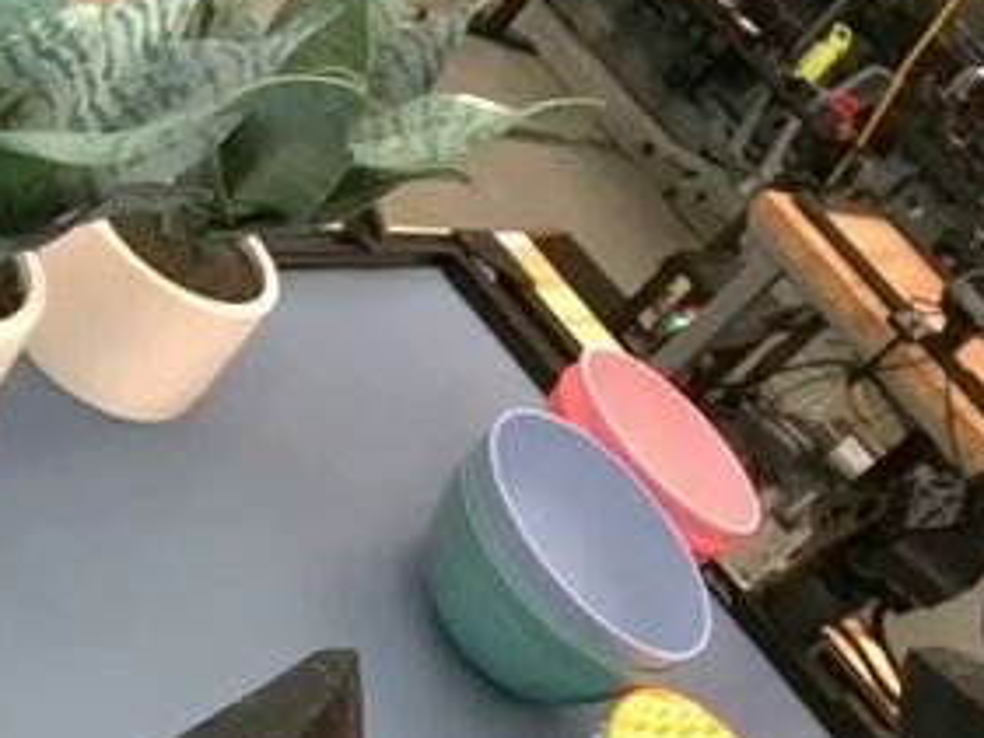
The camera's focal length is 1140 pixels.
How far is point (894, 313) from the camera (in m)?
1.991
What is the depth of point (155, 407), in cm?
51.6
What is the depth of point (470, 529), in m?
0.527
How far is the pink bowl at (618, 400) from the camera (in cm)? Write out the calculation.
Actual span ≈ 14.8 cm
Edges: (579, 362), (748, 535)
Apparent span = √((748 - 579)² + (535 - 362)²) = 242 px
Depth = focal length · actual span / apparent span = 1140 · 14.8 / 242 = 69.7 cm
